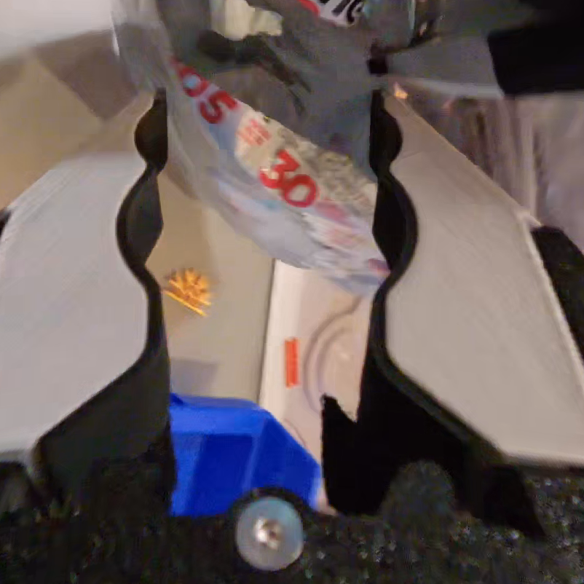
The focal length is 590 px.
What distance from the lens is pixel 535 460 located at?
0.223 ft

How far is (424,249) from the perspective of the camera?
0.09m

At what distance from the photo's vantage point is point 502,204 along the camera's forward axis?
97mm

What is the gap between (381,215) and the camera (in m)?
0.11

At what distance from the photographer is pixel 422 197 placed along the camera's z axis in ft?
0.32

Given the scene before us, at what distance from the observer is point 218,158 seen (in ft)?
0.58

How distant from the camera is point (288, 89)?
0.531 feet

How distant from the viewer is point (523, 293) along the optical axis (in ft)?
0.27

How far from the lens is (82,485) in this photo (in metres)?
0.07
